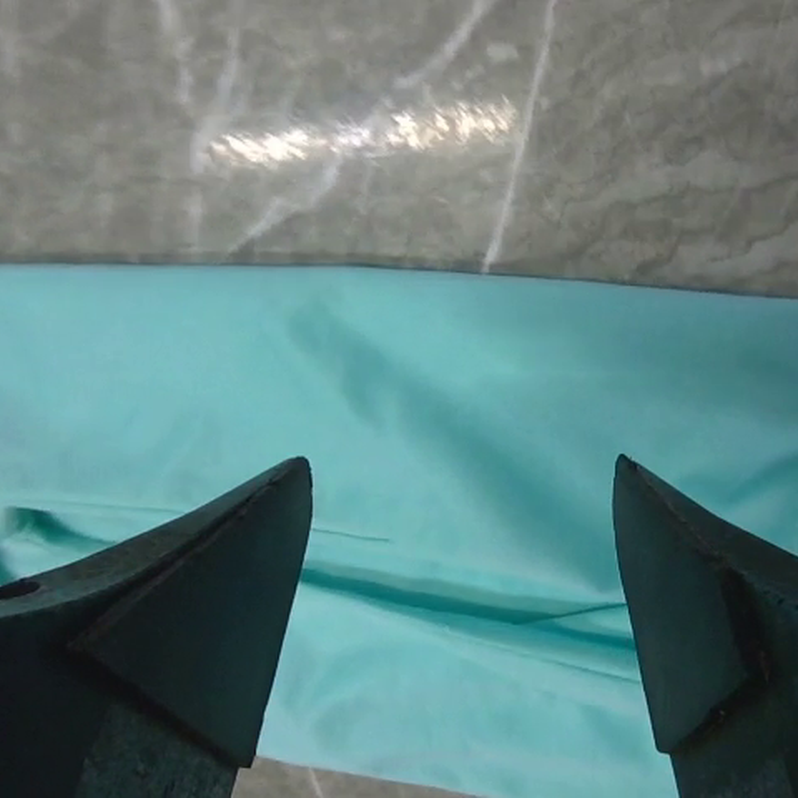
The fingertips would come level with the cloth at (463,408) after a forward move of 0.055 m.
